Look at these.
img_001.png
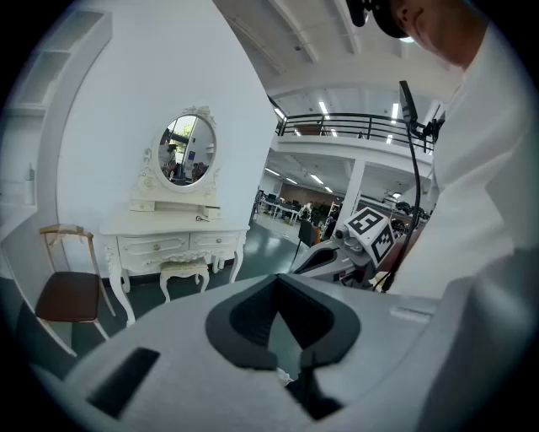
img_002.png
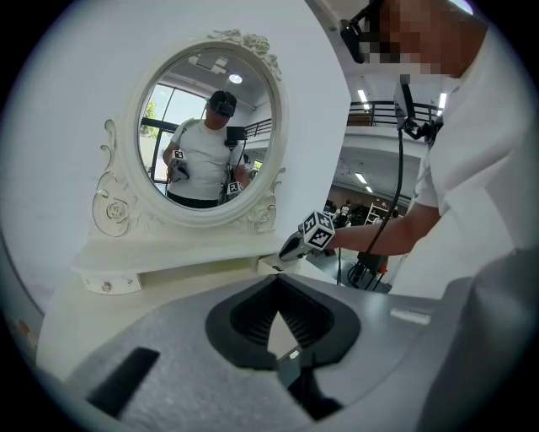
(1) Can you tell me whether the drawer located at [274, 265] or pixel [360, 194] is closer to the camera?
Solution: The drawer located at [274, 265]
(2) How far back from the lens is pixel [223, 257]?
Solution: 390 mm
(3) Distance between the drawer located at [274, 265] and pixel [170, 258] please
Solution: 352 mm
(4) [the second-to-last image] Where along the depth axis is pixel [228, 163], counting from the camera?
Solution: 1288 mm
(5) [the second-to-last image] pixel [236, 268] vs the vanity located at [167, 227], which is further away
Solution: Pixel [236, 268]
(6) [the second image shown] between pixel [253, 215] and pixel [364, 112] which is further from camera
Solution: Pixel [364, 112]
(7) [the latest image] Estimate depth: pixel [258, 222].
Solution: 547 mm
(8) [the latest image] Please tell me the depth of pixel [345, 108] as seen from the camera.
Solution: 885 mm
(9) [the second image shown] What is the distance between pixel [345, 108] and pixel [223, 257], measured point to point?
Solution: 1514 mm
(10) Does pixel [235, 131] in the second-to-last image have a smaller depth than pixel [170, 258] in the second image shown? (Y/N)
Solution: N
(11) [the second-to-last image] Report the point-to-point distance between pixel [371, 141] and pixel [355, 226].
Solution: 4135 mm
